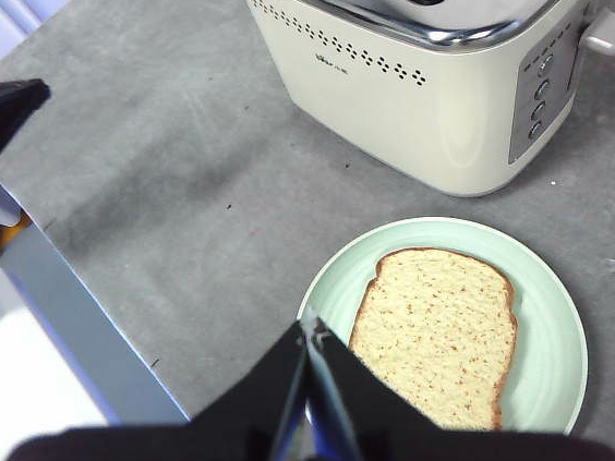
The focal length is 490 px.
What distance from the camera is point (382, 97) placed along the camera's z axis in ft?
1.14

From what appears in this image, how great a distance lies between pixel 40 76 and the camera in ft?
2.20

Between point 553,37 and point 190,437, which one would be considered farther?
point 553,37

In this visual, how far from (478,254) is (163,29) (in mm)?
501

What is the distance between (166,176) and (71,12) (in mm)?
381

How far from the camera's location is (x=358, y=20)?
300 millimetres

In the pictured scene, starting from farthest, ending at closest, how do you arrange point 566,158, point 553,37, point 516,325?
point 566,158 → point 516,325 → point 553,37

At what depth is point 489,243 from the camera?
1.220 feet

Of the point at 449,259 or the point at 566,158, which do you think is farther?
the point at 566,158

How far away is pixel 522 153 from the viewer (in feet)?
1.22

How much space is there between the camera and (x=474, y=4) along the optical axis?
0.27 m

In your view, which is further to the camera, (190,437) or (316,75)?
(316,75)

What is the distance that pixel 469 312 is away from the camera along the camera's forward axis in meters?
0.35

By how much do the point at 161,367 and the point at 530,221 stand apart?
330 millimetres

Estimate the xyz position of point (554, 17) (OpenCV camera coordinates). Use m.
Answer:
(0.138, -0.119, 0.277)

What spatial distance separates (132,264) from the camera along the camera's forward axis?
48.4 cm

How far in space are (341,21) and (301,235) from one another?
0.636 ft

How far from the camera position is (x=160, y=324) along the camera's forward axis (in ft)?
1.46

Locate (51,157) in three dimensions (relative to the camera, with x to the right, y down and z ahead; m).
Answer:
(-0.303, -0.087, 0.589)

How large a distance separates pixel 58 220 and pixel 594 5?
52.2 cm

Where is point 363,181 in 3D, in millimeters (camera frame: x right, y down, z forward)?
(52, -45, 454)

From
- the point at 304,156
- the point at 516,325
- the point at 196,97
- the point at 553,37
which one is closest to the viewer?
the point at 553,37

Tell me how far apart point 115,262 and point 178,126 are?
16.7 cm
